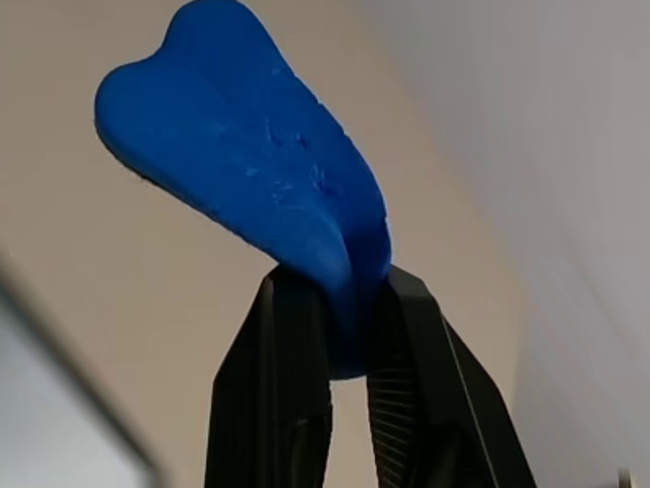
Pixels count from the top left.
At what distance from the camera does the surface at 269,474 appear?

0.077 m

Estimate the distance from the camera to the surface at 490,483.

0.082 m

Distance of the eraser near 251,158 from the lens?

0.115 m

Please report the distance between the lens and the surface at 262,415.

0.085 m

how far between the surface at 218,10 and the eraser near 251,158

0.028 m

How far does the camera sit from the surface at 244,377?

0.093 m

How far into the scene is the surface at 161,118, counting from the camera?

0.112 m

